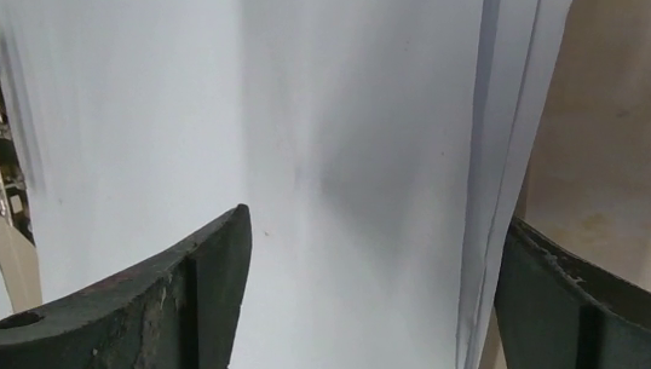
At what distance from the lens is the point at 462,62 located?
0.135 metres

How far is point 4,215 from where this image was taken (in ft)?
0.930

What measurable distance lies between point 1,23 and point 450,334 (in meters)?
0.219

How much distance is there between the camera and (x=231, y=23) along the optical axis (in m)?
0.169

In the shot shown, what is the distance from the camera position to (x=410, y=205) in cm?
15.9

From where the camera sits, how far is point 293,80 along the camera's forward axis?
0.538 feet

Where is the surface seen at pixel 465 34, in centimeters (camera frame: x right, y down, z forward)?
(3.7, -3.9, 13.2)

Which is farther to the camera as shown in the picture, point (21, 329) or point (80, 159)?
point (80, 159)

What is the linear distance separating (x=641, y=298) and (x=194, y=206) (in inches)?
6.40

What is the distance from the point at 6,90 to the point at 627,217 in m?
0.253

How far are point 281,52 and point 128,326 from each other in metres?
0.104

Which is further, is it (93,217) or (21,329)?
(93,217)

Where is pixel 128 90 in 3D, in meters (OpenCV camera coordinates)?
(-0.074, -0.036, 0.204)

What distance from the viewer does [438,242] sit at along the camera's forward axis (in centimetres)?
15.9

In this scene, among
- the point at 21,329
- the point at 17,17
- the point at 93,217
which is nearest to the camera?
the point at 21,329

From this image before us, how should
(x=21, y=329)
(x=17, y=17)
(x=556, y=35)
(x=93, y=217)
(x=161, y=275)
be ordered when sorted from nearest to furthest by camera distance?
(x=21, y=329)
(x=161, y=275)
(x=556, y=35)
(x=17, y=17)
(x=93, y=217)

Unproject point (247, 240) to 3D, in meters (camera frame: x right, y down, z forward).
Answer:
(-0.021, 0.015, 0.149)

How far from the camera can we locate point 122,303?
0.282 ft

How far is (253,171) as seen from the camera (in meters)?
0.186

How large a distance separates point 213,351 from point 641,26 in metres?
0.122

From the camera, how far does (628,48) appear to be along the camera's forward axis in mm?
115

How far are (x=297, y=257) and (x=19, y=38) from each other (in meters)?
0.150

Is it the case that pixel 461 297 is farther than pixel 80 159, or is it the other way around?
pixel 80 159
